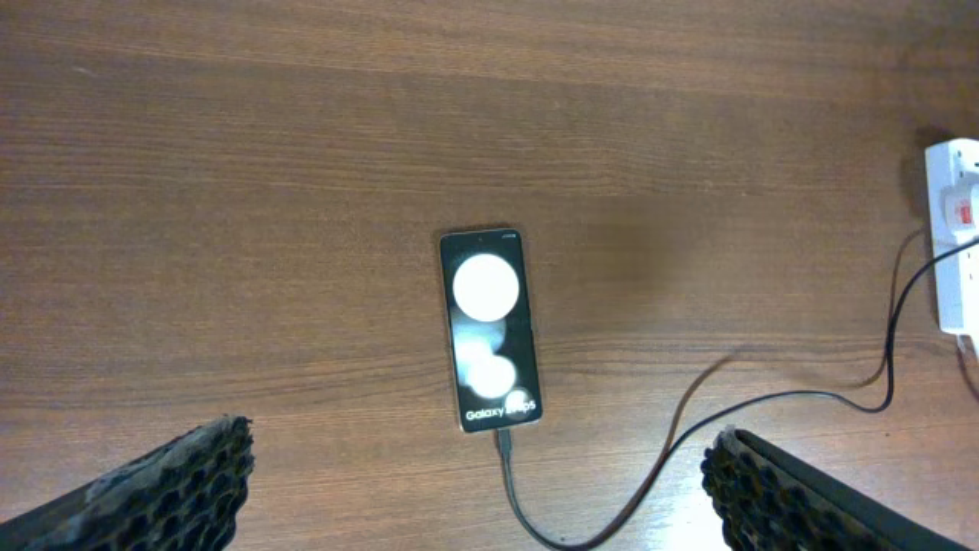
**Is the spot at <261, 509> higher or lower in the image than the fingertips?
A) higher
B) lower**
B)

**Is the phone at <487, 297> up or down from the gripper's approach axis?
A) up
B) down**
B)

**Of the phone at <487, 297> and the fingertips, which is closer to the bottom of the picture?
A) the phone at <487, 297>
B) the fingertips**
B)

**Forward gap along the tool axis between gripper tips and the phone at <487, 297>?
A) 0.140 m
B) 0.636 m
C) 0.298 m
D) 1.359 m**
C)

